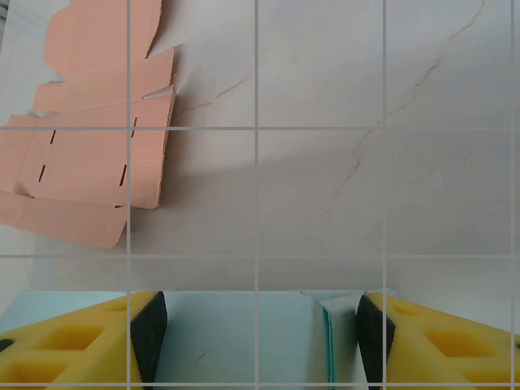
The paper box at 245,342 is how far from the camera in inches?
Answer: 3.3 inches
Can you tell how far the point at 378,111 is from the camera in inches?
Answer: 7.0 inches
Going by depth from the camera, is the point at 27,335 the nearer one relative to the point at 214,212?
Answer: yes
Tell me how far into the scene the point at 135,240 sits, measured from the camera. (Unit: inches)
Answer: 10.4 inches
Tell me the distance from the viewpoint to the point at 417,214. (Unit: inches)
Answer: 6.3 inches
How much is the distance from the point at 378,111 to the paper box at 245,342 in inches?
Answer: 5.7 inches
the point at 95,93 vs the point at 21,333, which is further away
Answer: the point at 95,93
